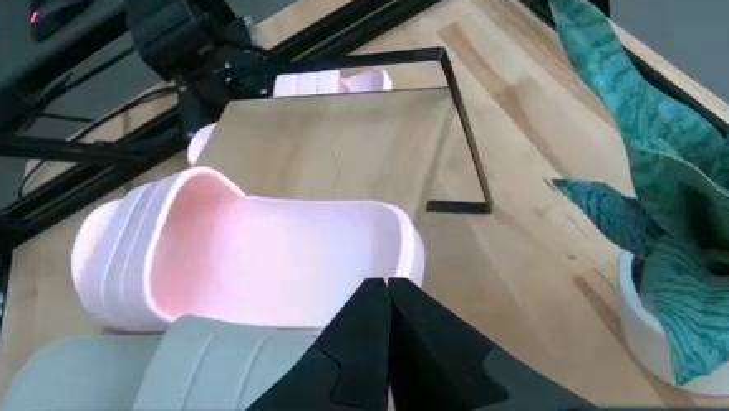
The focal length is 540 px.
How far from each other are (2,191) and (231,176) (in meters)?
0.538

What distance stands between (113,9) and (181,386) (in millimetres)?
911

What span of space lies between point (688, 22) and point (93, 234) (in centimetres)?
189.4

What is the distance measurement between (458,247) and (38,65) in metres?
0.855

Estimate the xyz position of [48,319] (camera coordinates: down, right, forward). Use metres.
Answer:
(0.133, -0.370, 0.607)

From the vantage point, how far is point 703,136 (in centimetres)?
26.7

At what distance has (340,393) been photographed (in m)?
0.061

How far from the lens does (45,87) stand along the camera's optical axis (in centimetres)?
95.8

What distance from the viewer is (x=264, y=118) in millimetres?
423

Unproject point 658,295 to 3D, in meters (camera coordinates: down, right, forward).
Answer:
(0.035, 0.114, 0.214)

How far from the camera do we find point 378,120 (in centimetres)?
37.6

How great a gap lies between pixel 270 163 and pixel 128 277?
138 millimetres

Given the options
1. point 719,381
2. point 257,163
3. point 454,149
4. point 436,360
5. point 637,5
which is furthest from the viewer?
point 637,5

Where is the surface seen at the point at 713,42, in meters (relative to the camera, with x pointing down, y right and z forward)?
(-0.481, 1.026, 1.623)

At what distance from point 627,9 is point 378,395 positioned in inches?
82.00

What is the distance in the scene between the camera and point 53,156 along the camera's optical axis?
65.0 cm

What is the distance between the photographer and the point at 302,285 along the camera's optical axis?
28.0 cm

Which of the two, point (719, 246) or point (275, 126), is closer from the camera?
point (719, 246)

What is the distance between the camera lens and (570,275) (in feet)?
1.380

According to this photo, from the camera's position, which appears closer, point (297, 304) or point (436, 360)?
point (436, 360)

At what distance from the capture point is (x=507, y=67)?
0.576 m

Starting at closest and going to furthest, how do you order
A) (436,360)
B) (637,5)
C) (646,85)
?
(436,360) < (646,85) < (637,5)
